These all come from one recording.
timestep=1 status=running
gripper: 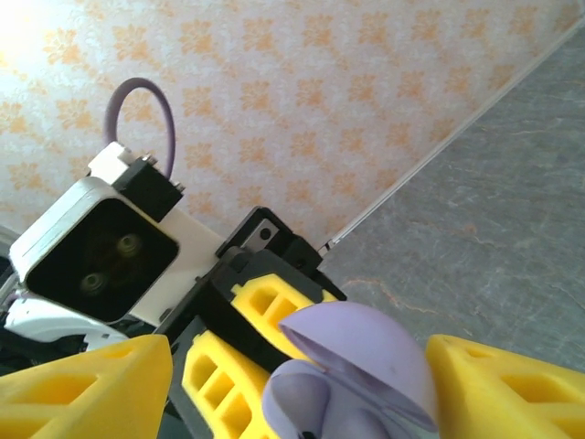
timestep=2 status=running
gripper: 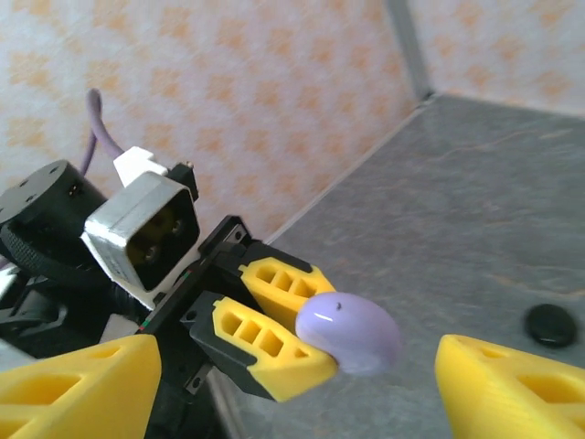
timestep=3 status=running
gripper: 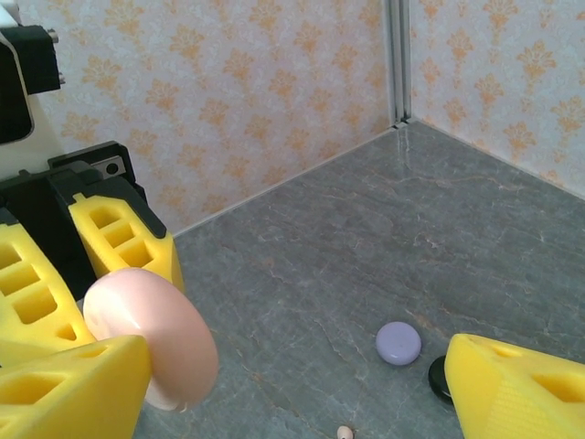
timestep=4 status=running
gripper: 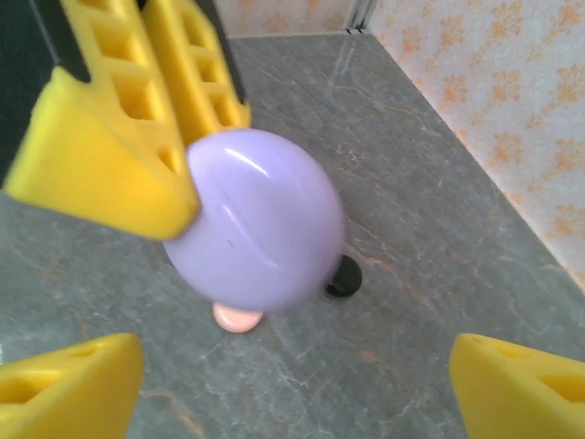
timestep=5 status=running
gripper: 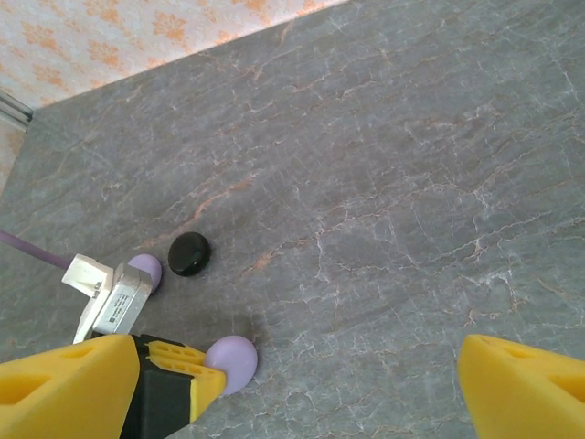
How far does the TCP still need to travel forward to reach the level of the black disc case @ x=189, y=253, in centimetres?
25.4 cm.

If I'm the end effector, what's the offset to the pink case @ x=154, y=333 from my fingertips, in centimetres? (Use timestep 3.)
Left by 3.9 cm; up by 0.2 cm; forward by 0.4 cm.

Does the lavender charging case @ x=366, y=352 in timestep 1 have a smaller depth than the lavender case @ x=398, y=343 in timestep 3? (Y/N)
Y.

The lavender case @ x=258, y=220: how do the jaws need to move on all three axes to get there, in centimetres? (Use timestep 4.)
Left by 0.9 cm; up by 3.5 cm; forward by 0.7 cm.

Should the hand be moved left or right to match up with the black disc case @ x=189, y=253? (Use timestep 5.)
Left.

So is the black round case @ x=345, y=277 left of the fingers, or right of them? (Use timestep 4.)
Right.

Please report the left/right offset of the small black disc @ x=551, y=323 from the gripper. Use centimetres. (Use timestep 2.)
Right by 27.5 cm.

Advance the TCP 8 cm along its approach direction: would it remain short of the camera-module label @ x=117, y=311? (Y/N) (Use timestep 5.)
Y.

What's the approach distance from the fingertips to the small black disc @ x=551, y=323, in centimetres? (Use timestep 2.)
22.4 cm.

